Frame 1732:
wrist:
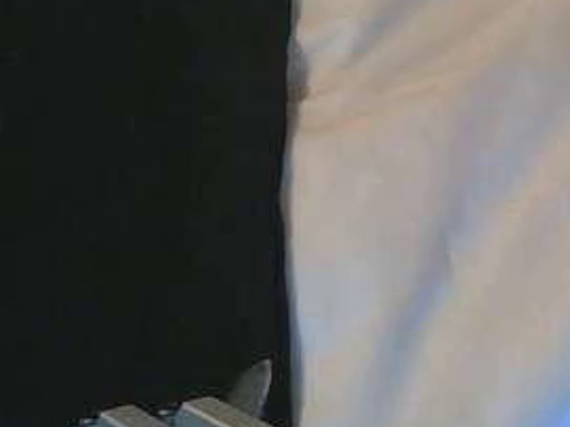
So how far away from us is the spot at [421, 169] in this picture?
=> 11.9 inches.
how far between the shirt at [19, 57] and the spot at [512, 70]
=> 7.9 inches.
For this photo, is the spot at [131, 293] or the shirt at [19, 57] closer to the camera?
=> The spot at [131, 293].
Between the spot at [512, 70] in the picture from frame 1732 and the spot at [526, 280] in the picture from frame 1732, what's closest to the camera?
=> The spot at [526, 280] in the picture from frame 1732.
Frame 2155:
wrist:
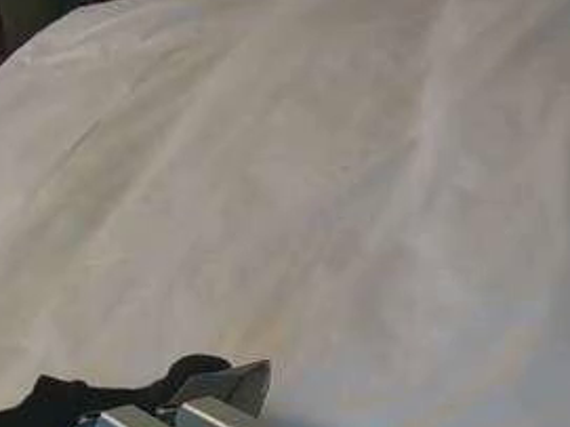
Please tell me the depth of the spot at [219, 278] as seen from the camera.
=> 23.8 inches.
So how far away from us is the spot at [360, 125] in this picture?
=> 30.0 inches.
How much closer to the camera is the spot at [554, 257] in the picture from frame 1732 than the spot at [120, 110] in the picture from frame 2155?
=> 28.2 inches.
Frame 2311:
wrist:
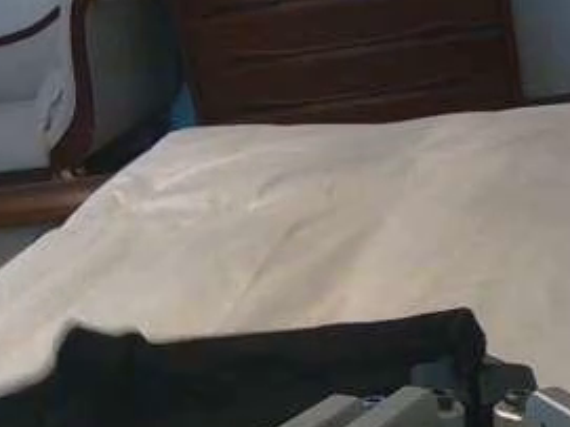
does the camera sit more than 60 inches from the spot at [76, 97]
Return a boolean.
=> True
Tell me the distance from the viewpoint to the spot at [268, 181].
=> 43.2 inches.
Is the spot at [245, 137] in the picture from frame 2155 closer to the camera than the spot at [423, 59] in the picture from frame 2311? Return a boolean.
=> True
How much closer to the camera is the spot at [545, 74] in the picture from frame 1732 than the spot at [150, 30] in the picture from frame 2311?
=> 106.9 inches.
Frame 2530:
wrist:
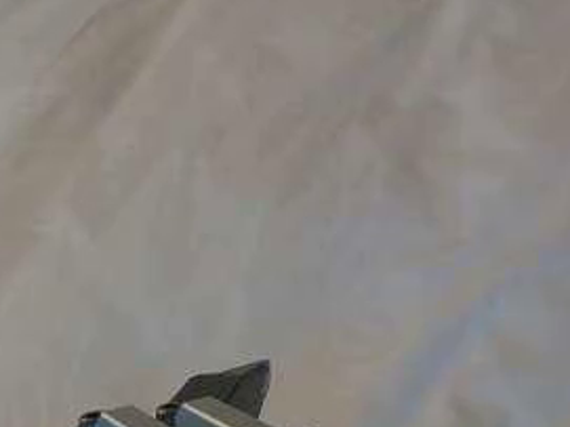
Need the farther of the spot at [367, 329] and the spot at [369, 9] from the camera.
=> The spot at [369, 9].
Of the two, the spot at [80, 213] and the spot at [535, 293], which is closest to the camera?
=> The spot at [535, 293].
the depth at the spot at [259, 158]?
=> 21.0 inches.
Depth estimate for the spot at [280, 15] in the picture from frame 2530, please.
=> 28.3 inches.
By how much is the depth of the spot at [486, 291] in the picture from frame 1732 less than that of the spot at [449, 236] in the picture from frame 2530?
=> 5.4 inches.
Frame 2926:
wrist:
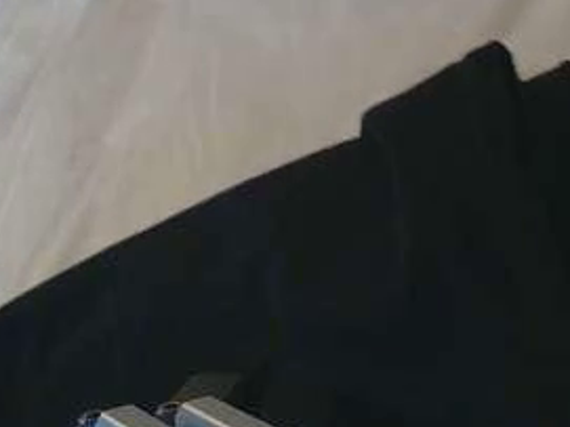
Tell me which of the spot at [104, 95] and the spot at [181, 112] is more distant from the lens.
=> The spot at [104, 95].
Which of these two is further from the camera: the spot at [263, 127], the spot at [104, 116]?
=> The spot at [104, 116].
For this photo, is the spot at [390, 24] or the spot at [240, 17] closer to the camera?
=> The spot at [390, 24].
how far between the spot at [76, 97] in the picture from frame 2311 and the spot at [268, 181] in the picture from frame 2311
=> 72.0 inches.
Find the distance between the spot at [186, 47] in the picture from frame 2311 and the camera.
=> 113.9 inches.
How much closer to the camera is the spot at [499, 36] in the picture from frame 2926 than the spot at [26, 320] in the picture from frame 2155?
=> 13.7 inches.
